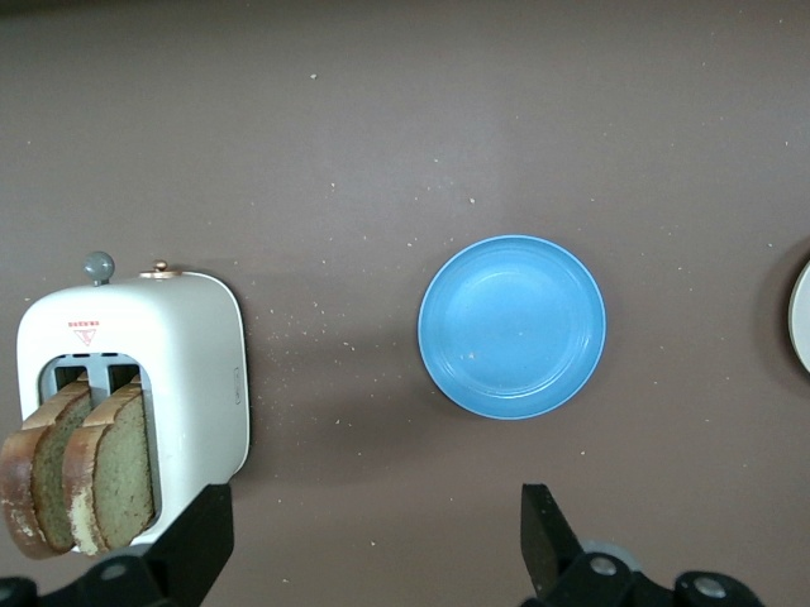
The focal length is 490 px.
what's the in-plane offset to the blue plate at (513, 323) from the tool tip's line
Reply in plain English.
Roughly 12.3 cm to the right and 1.4 cm up.

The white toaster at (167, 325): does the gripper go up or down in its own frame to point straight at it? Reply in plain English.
In the gripper's frame, the vertical direction toward the white toaster at (167, 325) is up.

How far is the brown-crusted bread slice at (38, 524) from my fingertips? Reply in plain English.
Looks like 29.4 cm.

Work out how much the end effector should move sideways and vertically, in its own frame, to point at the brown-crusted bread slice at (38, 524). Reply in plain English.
The in-plane displacement from the gripper axis to the brown-crusted bread slice at (38, 524) amounts to 23.5 cm to the left and 9.4 cm down.

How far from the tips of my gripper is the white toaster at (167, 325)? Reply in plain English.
Distance is 28.7 cm.

